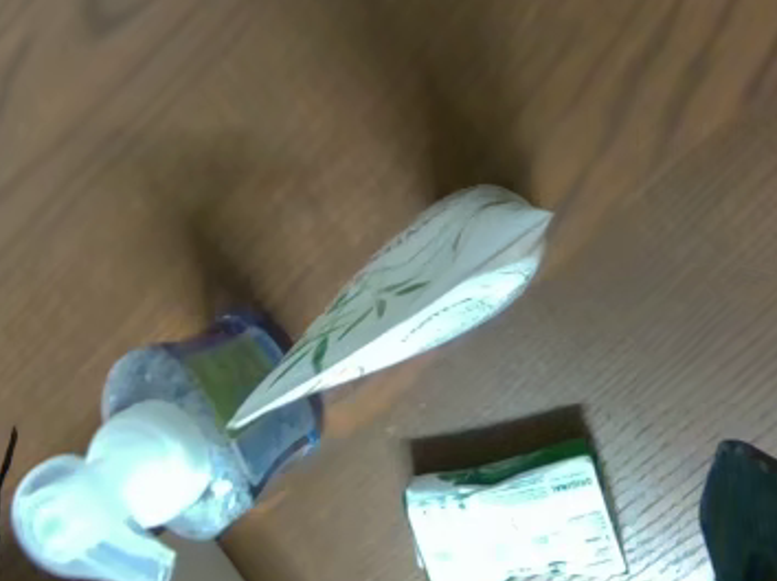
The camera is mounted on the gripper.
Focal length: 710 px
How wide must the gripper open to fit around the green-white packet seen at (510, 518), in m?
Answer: 0.047
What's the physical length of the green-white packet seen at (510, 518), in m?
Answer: 0.083
